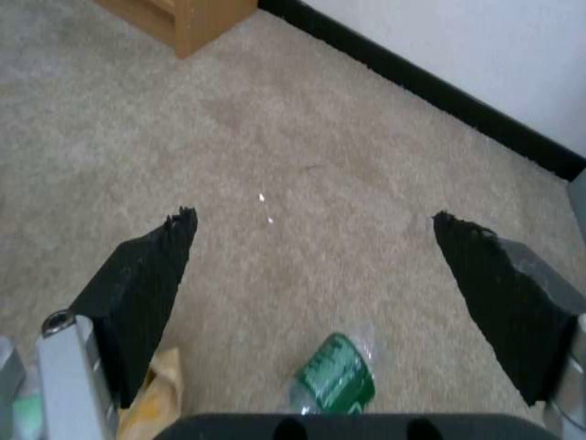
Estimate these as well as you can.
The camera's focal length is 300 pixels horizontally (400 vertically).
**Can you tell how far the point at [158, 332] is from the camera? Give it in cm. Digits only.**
9.1

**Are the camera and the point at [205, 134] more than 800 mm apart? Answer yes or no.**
no

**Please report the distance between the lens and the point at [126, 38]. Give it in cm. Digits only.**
55.4

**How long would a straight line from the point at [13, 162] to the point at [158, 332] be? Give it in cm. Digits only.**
40.7

